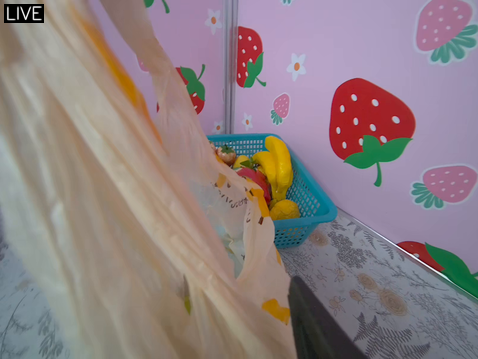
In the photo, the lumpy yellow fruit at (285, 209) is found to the right of the gripper.
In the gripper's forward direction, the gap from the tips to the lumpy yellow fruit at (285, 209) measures two hundred sixty-nine millimetres.
